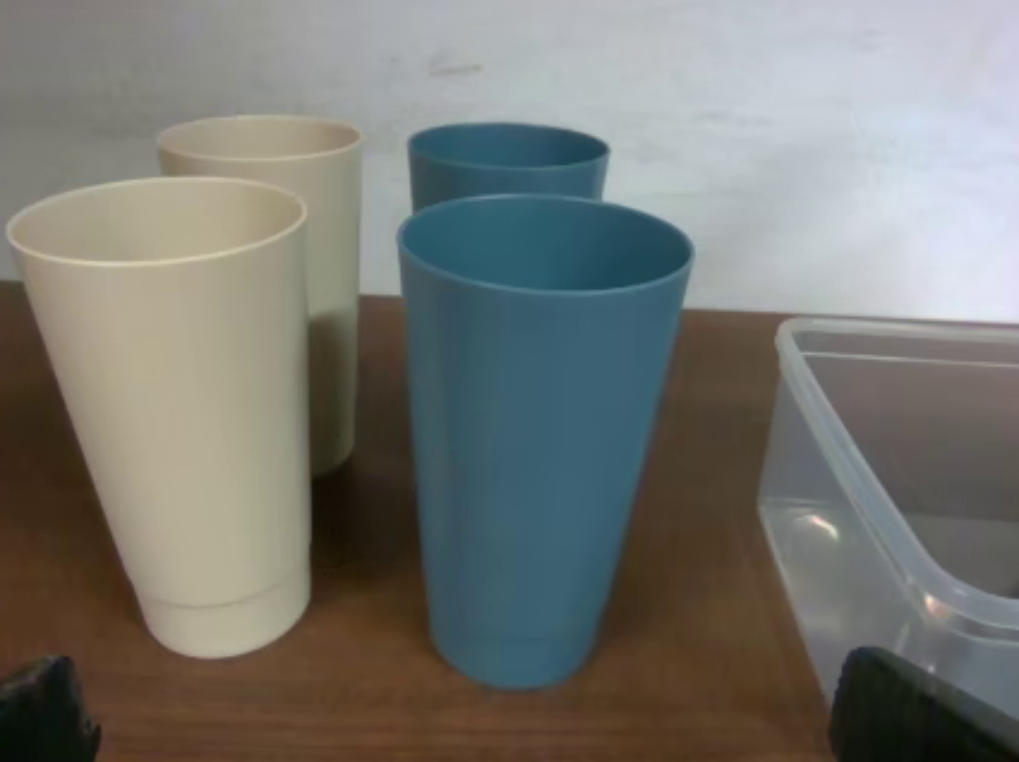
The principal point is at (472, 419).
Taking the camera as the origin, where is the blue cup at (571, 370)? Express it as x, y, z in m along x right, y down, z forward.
(0.028, -0.013, 0.213)

